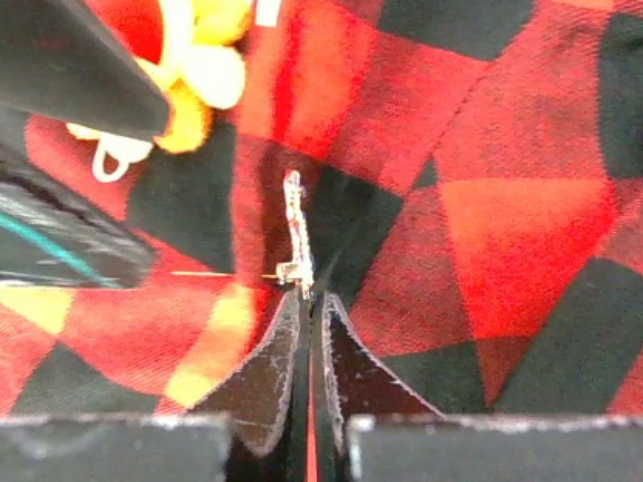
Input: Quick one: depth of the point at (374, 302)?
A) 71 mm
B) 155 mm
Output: B
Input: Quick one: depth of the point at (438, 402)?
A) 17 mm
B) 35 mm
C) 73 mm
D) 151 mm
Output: D
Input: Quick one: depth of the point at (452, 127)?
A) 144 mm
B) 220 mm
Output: A
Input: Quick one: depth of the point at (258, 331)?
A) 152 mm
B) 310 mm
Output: A
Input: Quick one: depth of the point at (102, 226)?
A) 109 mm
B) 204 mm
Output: A
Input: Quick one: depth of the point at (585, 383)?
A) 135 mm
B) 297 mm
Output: A
